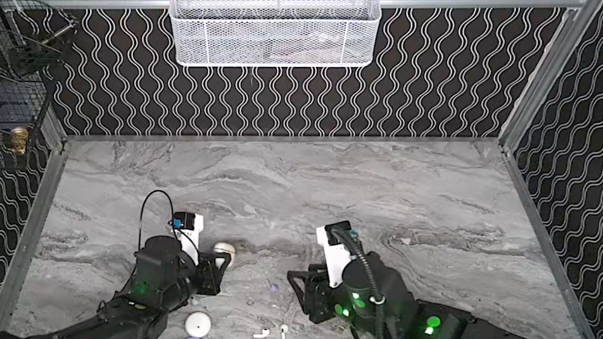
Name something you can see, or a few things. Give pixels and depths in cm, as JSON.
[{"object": "white wire mesh basket", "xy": [313, 31], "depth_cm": 96.7}]
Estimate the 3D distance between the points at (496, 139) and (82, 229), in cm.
107.3
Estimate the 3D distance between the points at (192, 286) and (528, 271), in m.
0.708
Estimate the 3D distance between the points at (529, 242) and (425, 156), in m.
0.310
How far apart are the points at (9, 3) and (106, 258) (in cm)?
54.6
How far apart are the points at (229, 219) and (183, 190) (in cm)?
14.4
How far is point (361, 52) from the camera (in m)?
0.917
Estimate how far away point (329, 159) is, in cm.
119.3
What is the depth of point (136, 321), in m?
0.642
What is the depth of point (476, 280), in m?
0.978
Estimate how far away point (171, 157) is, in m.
1.203
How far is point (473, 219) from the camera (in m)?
1.085
